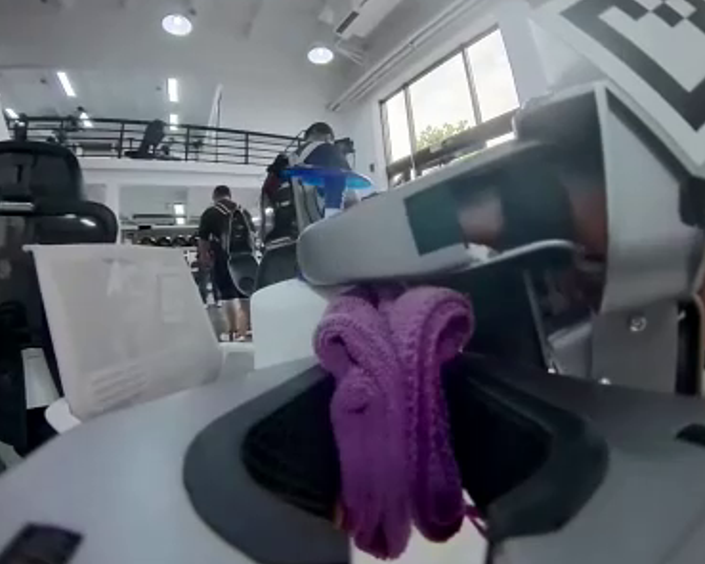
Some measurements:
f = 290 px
Pixel 469,249 to pixel 543,151, how far? Answer in cm. Don't use digits.
Answer: four centimetres
What's the distance between pixel 327,29 and the bunched purple cloth seen at 394,412? Answer in cm. Don't use digits.
Answer: six hundred eighty centimetres
